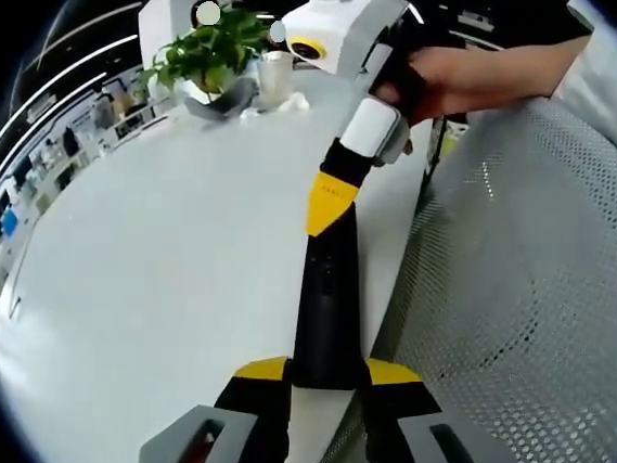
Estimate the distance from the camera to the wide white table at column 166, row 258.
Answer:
19.2 cm
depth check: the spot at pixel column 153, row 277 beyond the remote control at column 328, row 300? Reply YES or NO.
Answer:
YES
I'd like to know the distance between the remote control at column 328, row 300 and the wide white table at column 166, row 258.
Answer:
16.5 cm
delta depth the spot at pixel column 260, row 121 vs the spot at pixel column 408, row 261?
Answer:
23.9 cm
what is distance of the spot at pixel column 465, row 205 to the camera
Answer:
16.5 cm
